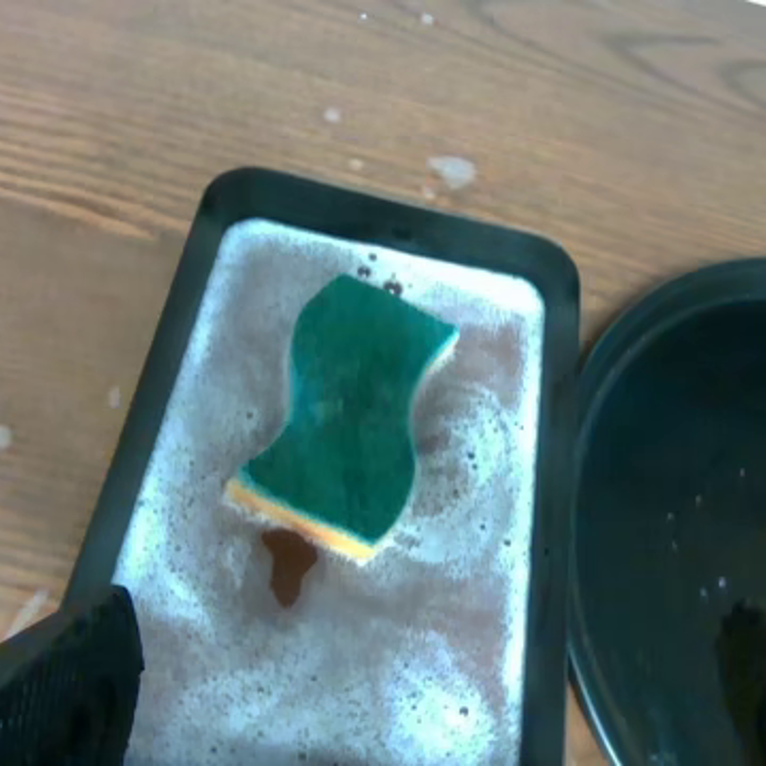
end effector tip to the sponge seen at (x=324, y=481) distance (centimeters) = 19
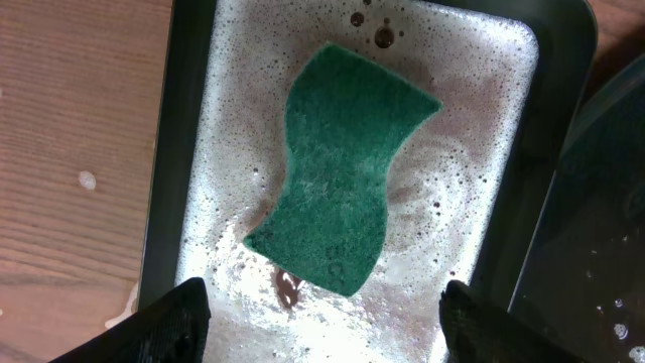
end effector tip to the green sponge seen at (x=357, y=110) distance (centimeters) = 9
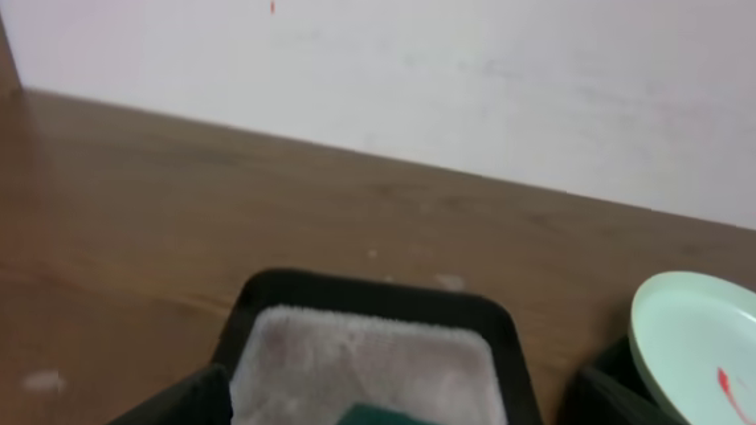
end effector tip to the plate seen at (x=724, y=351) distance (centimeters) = 36
